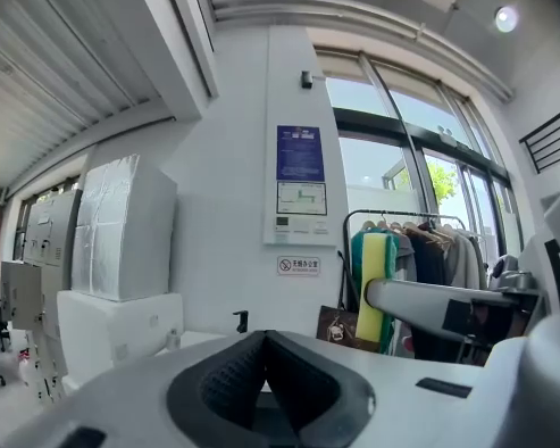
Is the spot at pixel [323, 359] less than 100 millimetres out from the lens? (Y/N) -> Y
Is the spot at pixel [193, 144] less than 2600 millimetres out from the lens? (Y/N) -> Y
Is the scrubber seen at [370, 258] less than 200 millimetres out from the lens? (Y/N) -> Y
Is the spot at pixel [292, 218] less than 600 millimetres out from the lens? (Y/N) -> N
